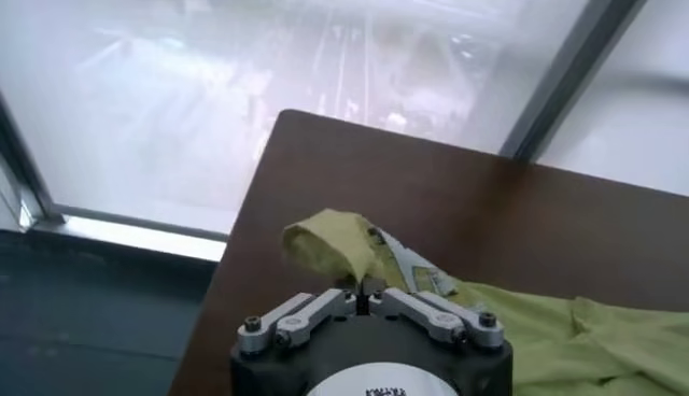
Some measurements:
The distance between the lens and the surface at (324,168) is 53 cm.
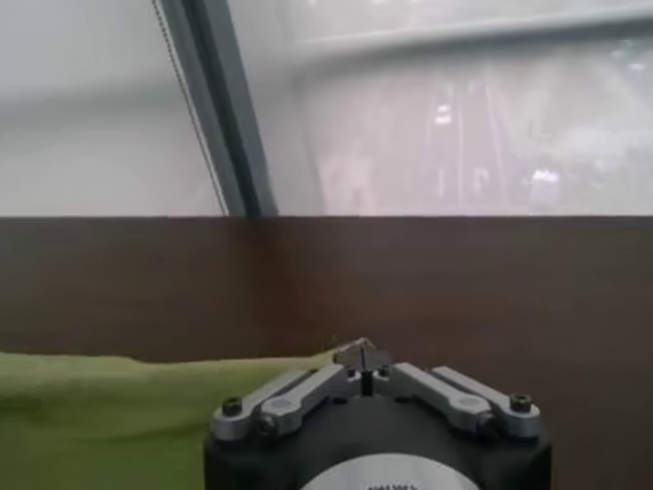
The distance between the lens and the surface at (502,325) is 37 cm.
